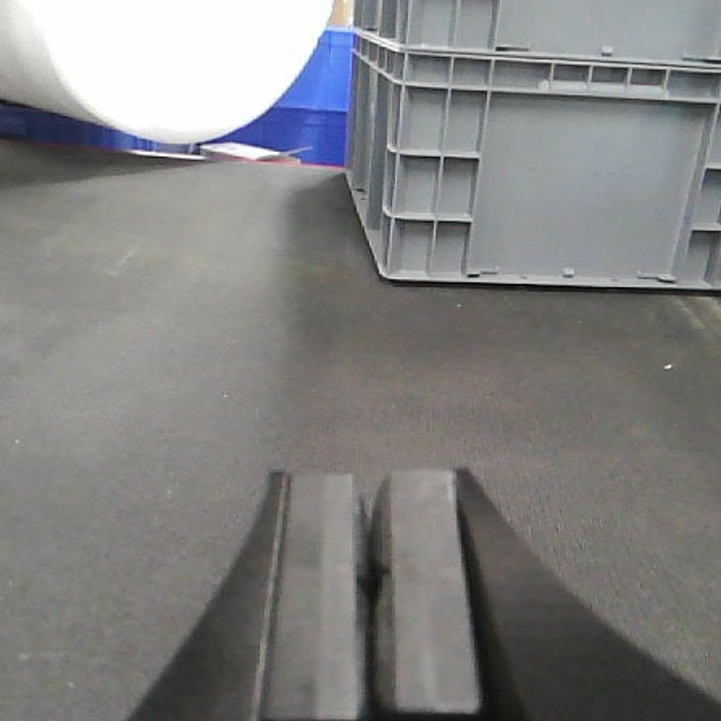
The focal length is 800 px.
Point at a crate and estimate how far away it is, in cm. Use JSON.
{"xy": [571, 126], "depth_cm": 80.4}
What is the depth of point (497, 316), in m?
0.78
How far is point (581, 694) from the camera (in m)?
0.07
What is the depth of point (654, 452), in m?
0.55
